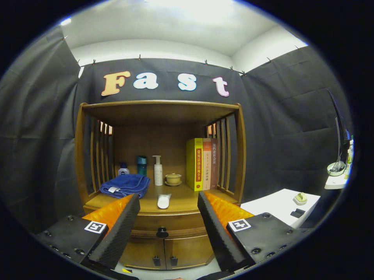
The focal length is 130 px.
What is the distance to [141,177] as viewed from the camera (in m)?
0.509

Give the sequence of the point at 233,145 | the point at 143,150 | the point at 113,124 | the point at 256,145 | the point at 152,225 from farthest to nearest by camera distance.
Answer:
the point at 256,145
the point at 233,145
the point at 143,150
the point at 113,124
the point at 152,225

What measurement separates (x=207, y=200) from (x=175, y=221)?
30.1 cm

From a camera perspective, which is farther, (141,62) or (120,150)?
(141,62)

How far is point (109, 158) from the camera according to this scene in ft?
1.880

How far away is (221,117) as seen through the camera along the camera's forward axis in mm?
585

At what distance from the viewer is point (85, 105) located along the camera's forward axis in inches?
13.11

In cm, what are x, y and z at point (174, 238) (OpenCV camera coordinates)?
(-2.6, 38.2, 30.2)

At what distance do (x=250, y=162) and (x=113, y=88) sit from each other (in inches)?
68.44

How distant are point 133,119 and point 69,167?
2.678 ft

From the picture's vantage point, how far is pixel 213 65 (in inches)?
60.20

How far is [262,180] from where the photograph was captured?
1.199 metres

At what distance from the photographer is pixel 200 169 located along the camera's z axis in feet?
1.870

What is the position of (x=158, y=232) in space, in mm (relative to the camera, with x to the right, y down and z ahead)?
(-73, 318, 278)

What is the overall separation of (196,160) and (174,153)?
0.202 metres

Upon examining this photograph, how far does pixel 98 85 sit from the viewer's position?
3.232 ft

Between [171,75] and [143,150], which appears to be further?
[171,75]
